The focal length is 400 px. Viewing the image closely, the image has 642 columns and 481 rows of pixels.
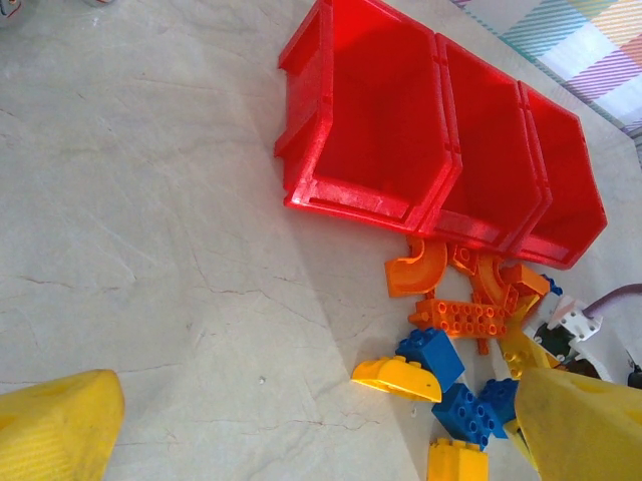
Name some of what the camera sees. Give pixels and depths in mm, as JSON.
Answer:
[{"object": "orange arch", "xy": [419, 269], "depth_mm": 350}, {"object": "yellow brick", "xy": [397, 376], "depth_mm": 282}, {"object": "bins", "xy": [442, 150], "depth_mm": 307}]

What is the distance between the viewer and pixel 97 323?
22.4 centimetres

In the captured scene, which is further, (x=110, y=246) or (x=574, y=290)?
(x=574, y=290)

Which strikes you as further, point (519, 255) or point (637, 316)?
point (637, 316)

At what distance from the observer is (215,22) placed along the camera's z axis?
0.328 meters

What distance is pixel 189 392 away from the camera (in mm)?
238

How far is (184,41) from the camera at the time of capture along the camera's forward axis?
1.006 feet

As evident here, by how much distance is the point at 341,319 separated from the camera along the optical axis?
309mm

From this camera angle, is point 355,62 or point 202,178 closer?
point 202,178

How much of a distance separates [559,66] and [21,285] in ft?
2.667

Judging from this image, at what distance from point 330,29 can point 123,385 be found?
267mm

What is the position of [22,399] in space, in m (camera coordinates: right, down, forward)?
(-0.056, 0.030, 0.074)

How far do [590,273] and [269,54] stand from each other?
1.656ft

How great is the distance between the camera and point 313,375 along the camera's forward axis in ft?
0.930

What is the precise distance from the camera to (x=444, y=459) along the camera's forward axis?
0.301m

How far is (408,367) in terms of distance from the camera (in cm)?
28.9

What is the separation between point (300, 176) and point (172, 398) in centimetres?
16.2

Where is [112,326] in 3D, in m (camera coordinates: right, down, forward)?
(-0.118, 0.049, 0.228)
